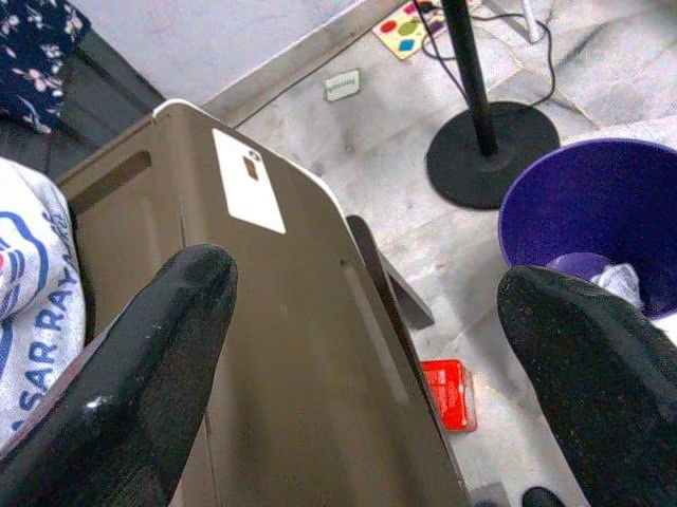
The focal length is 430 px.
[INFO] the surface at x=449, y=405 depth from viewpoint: 720 mm
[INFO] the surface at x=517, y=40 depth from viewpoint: 1062 mm
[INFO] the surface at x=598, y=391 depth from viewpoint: 68 mm
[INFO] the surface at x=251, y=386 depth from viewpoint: 217 mm
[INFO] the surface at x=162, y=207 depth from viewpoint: 296 mm
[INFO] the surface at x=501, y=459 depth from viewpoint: 755 mm
